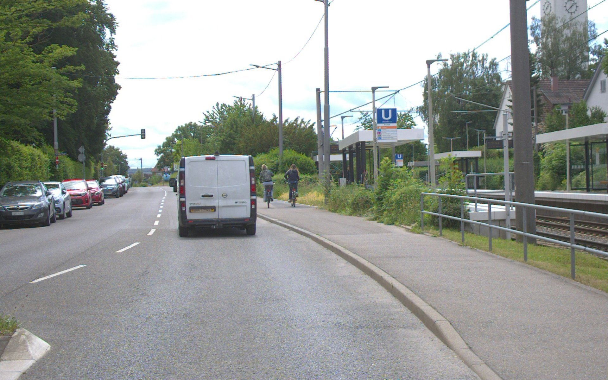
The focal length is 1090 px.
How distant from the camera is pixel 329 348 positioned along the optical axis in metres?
9.33

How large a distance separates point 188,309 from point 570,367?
4846mm

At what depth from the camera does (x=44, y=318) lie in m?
11.2

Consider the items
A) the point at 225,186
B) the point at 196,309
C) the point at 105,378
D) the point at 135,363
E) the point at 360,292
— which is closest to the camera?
the point at 105,378

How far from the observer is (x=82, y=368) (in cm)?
839

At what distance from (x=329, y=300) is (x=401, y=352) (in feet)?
11.6

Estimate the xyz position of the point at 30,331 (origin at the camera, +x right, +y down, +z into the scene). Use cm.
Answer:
(-236, 125, 941)

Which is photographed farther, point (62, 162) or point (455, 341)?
point (62, 162)

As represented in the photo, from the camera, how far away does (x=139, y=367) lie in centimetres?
840

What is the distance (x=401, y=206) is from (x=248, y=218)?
6787 mm

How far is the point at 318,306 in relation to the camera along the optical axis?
1206 cm

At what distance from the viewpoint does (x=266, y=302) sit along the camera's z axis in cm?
1246

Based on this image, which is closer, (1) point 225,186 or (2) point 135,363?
(2) point 135,363

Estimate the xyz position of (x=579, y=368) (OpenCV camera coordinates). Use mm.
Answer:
(2080, 1356, 8147)

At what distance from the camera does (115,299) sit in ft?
42.5

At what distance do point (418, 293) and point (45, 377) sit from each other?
5355mm

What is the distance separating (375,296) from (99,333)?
3.95 meters

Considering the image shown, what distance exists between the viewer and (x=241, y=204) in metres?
24.9

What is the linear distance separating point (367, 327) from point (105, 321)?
2.66 m

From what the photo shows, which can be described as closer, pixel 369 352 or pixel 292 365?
pixel 292 365

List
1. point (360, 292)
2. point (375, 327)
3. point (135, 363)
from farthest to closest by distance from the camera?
point (360, 292) > point (375, 327) > point (135, 363)

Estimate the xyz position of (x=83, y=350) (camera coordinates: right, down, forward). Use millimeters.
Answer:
(-1852, 1383, 9183)

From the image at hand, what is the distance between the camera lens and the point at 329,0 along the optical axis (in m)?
43.8
